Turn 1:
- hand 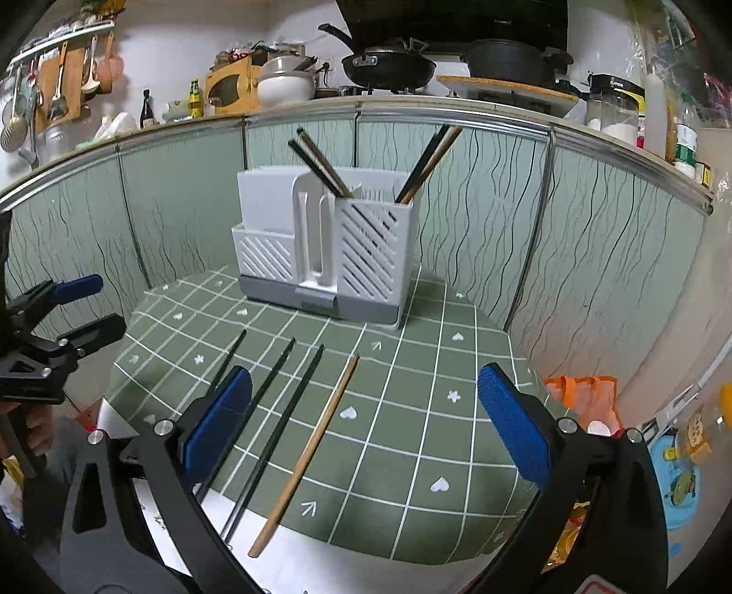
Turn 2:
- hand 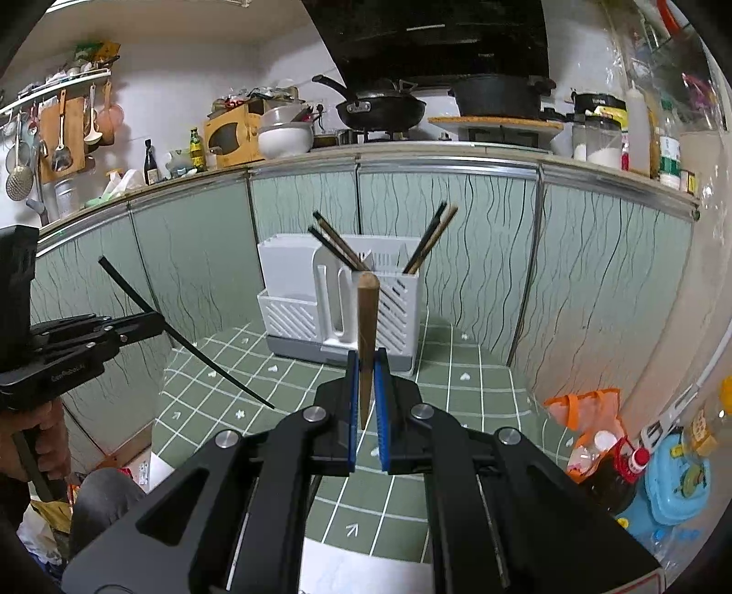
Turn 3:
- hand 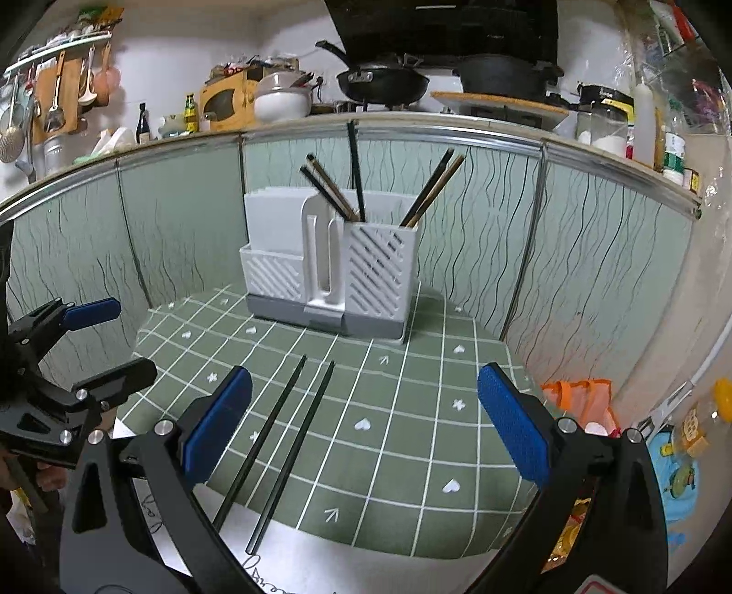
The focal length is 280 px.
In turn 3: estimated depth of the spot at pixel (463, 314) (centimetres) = 43.7
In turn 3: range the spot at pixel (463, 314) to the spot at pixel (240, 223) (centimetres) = 83.6
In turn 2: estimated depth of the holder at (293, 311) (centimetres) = 40.1
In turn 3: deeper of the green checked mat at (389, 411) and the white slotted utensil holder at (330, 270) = white slotted utensil holder
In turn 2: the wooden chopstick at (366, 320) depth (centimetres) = 9.8
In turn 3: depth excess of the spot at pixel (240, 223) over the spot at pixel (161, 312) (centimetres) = 52.8
